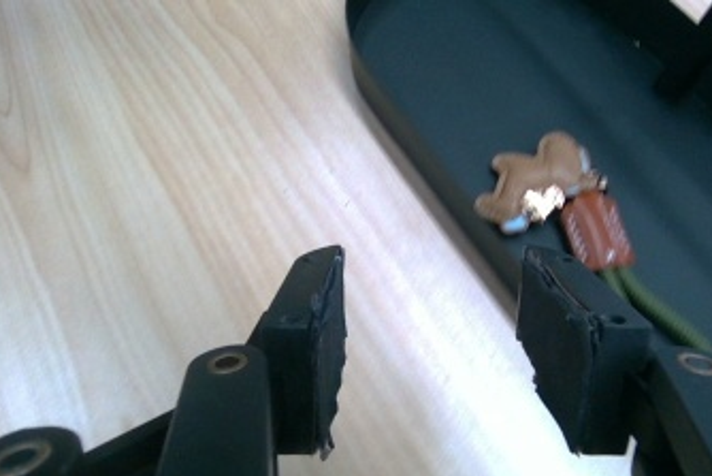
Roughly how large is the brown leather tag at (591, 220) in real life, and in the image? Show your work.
Physical size: about 3.5 cm
Edges: (582, 195), (608, 267)
Size in the image = sqrt((608 - 582)^2 + (267 - 195)^2) = 77 px
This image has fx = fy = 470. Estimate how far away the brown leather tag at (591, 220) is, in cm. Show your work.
Distance = focal length * physical size / size in the image = 470 * 3.5 / 77 = 21.4 cm
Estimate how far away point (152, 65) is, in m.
0.256
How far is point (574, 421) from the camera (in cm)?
7.6
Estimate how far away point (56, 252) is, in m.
0.215
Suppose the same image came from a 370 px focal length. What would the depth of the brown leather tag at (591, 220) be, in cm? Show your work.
Distance = focal length * physical size / size in the image = 370 * 3.5 / 77 = 16.8 cm
